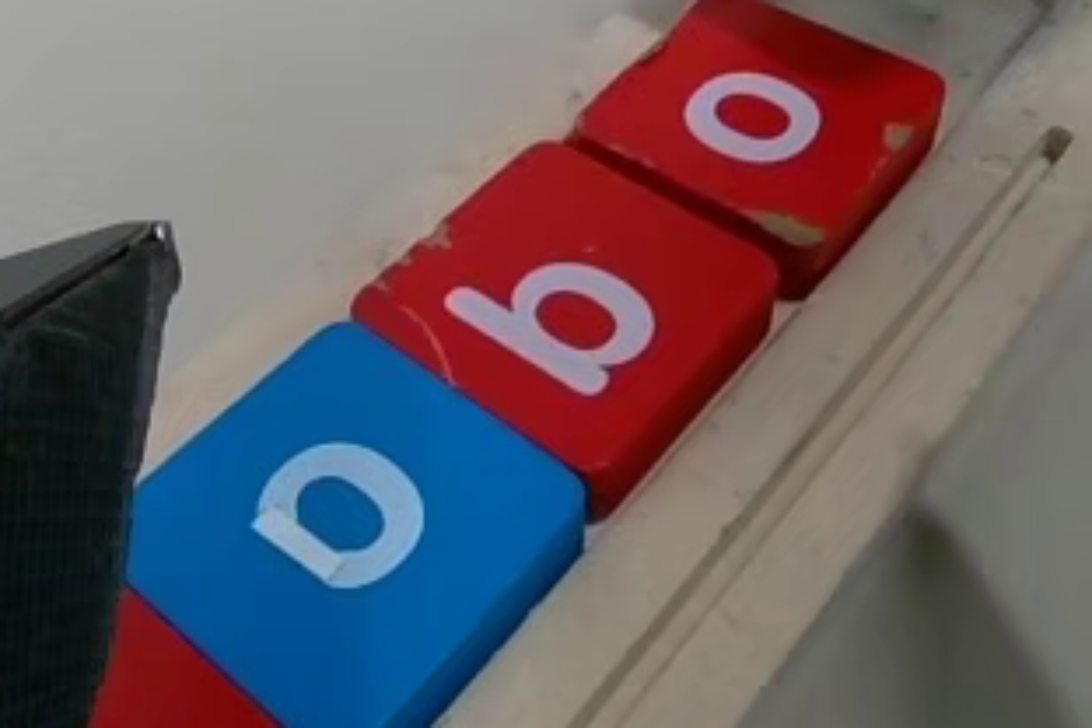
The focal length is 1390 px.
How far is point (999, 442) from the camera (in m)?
0.13
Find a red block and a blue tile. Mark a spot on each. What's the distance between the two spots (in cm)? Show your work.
Red block: pixel (586, 306), depth ~ 13.0 cm
Blue tile: pixel (351, 533), depth ~ 11.3 cm
Difference across the image ~ 2.6 cm
Depth difference = 13.0 - 11.3 = 1.7 cm
Distance = sqrt(difference across the image**2 + depth difference**2) = sqrt(2.6**2 + 1.7**2) = 3.1 cm
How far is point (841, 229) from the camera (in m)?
0.14
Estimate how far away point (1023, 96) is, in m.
0.16
